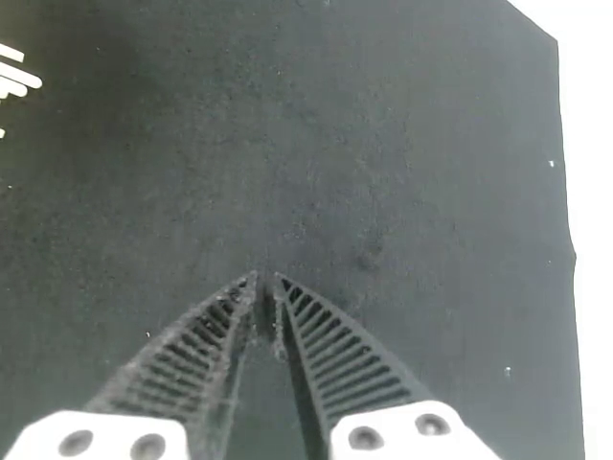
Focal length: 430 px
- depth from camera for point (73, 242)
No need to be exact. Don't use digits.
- twenty-one centimetres
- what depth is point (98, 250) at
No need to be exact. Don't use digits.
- twenty-one centimetres
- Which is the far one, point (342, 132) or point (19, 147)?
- point (342, 132)
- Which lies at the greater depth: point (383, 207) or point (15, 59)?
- point (383, 207)
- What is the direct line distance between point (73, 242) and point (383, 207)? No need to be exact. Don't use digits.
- twenty centimetres
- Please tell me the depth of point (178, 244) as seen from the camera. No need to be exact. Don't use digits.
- twenty-three centimetres
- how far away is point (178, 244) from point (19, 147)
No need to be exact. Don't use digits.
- nine centimetres
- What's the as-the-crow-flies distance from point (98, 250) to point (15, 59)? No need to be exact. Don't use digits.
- ten centimetres
